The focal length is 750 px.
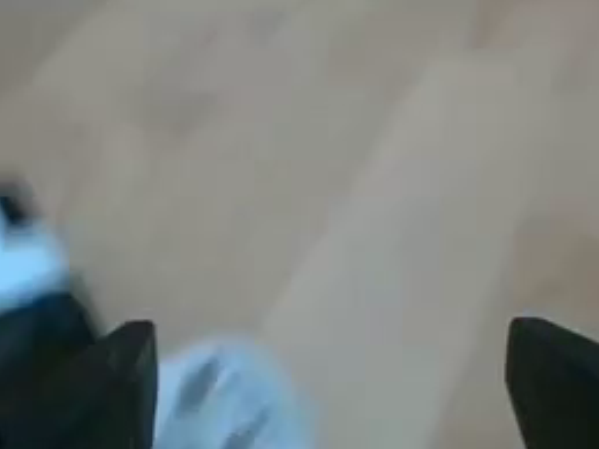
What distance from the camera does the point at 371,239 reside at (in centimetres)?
20.0

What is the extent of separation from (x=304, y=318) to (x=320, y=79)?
0.267ft

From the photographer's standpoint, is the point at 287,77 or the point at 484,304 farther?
the point at 287,77

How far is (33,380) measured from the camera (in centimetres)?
13.4

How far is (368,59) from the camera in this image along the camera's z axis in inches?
9.40

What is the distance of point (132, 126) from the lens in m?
0.204

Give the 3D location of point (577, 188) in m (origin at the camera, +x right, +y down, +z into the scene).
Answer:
(0.082, -0.011, 0.226)

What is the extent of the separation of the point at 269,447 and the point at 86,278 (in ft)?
0.234

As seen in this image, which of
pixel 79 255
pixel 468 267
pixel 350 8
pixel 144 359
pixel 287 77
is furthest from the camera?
pixel 350 8

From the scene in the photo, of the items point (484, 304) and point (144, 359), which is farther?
point (484, 304)

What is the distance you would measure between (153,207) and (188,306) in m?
0.030

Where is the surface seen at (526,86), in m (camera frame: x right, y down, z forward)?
(0.073, -0.045, 0.247)

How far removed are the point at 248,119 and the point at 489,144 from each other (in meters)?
0.073

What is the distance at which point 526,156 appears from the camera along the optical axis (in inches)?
9.01

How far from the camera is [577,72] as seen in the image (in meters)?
0.256

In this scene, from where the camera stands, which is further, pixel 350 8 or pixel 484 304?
pixel 350 8

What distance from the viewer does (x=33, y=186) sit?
0.614ft

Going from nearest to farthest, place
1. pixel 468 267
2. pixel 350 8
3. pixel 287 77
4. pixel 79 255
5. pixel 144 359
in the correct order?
pixel 144 359, pixel 79 255, pixel 468 267, pixel 287 77, pixel 350 8

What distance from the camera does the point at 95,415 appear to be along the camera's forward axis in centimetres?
7.7

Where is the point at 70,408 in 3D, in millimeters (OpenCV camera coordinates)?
(-24, 19, 76)

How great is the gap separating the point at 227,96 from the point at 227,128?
0.012 m

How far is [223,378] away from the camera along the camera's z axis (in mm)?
137
